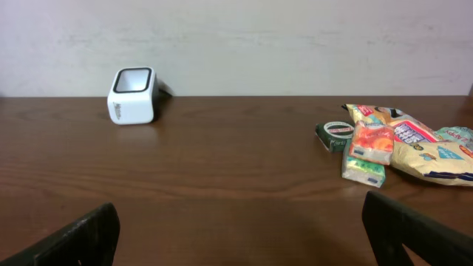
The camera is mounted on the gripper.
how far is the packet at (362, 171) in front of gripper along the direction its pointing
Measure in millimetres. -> 209 millimetres
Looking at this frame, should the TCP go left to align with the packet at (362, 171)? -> no
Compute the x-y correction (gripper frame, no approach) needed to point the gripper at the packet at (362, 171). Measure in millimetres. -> 177 millimetres right / 116 millimetres down
